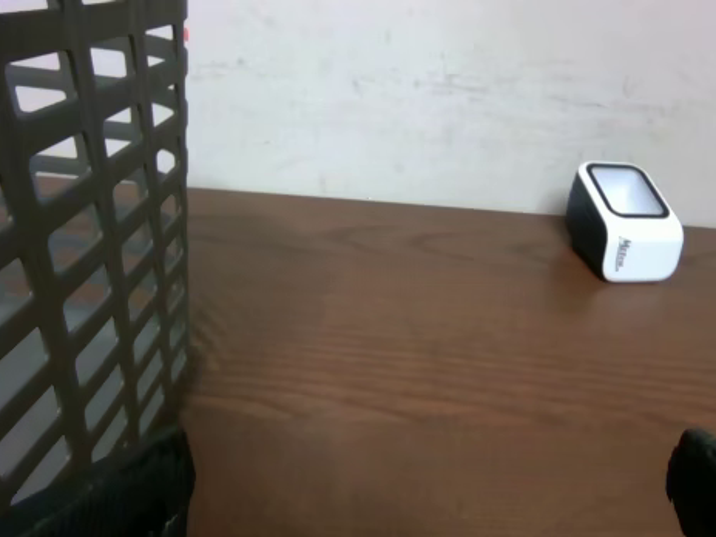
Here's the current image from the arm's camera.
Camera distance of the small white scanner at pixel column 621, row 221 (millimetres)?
479 mm
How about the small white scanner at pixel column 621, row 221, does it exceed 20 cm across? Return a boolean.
false
